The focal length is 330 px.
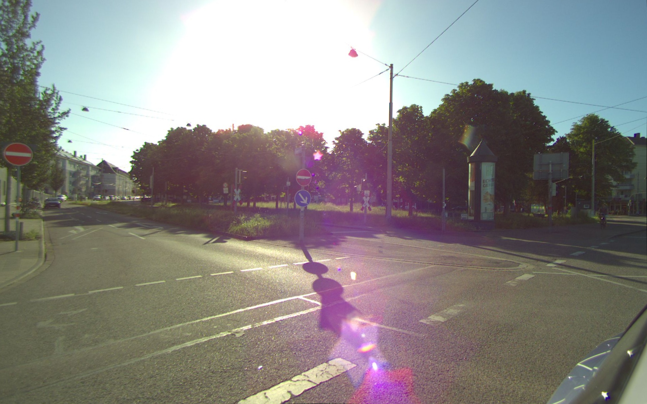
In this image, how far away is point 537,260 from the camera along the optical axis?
881 centimetres

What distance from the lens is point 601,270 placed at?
24.7 feet

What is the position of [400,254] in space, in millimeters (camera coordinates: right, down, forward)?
(2346, 1555, 9624)

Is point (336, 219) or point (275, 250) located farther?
point (336, 219)

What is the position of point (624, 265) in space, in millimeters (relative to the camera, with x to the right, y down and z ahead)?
(7558, 1599, 8269)

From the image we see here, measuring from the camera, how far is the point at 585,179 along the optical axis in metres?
48.4

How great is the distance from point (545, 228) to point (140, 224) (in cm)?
2473

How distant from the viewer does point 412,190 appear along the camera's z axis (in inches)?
1424

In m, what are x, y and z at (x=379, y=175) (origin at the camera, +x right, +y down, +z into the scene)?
(5.09, -1.84, 28.37)

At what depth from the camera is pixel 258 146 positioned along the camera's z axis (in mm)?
37133

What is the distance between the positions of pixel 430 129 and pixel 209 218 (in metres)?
27.6

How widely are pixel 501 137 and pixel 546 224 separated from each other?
7.66 m

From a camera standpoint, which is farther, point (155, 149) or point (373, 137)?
point (155, 149)

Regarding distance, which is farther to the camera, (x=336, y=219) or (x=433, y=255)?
(x=336, y=219)

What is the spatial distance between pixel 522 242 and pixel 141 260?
45.2 feet

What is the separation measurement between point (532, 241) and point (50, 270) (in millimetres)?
16493

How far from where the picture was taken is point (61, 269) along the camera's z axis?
7315mm

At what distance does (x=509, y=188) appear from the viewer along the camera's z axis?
36374 millimetres

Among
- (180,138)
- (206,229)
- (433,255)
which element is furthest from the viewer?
(180,138)

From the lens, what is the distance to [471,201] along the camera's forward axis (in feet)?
68.1

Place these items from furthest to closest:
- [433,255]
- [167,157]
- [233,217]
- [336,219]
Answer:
1. [167,157]
2. [336,219]
3. [233,217]
4. [433,255]

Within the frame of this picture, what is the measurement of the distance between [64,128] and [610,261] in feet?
61.9

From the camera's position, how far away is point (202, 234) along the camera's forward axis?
47.2 feet
